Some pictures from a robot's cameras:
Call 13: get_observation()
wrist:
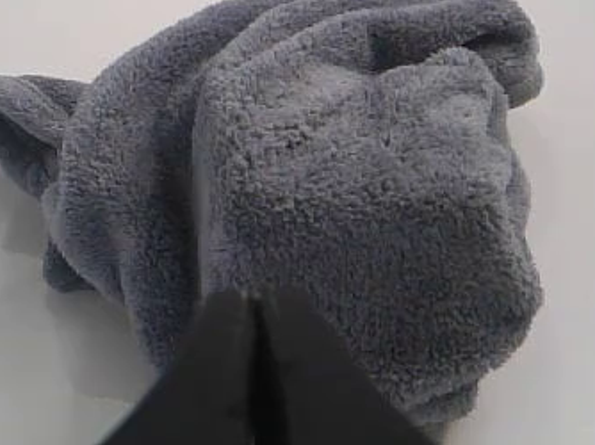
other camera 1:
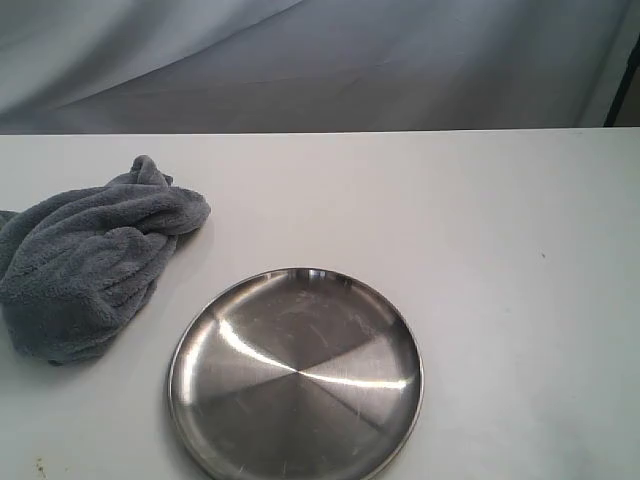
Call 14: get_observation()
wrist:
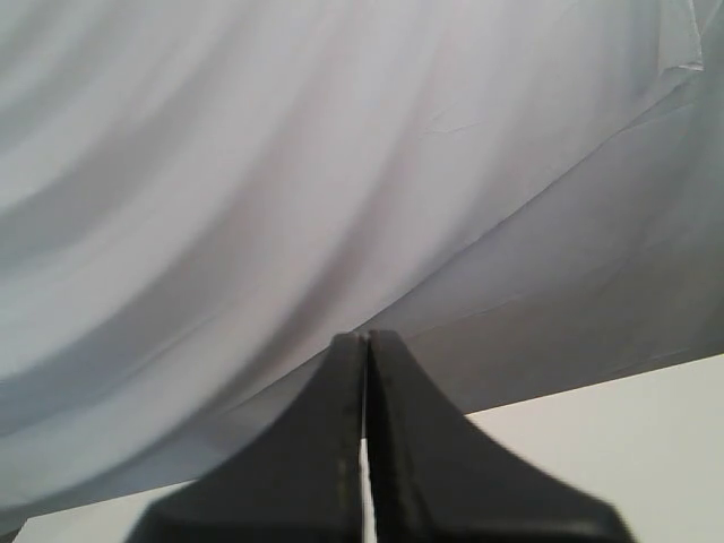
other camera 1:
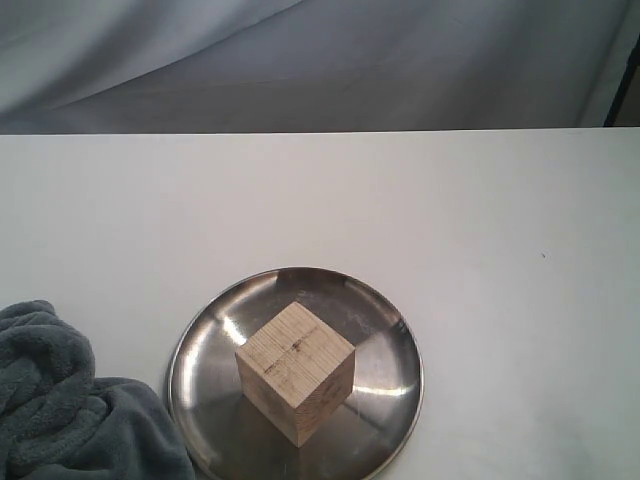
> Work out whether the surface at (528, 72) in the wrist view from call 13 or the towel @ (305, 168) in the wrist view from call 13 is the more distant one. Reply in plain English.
The farther one is the surface at (528, 72) in the wrist view from call 13.
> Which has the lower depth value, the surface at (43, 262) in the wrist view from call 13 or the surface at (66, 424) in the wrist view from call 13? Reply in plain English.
It's the surface at (66, 424) in the wrist view from call 13.
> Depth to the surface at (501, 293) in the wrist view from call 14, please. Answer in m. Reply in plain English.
It's roughly 1.192 meters from the lens.
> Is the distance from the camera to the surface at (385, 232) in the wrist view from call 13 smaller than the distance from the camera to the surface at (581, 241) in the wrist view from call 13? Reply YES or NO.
YES.
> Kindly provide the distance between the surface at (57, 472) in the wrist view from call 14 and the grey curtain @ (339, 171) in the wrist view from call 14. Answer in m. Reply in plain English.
It's about 0.912 meters.
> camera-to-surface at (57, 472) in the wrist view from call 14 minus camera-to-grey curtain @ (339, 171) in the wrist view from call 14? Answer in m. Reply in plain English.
That's about 0.220 meters.
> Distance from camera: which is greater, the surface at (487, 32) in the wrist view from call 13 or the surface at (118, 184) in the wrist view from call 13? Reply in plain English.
The surface at (487, 32) in the wrist view from call 13 is deeper.
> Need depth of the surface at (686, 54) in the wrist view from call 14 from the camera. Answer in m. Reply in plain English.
Depth: 1.004 meters.
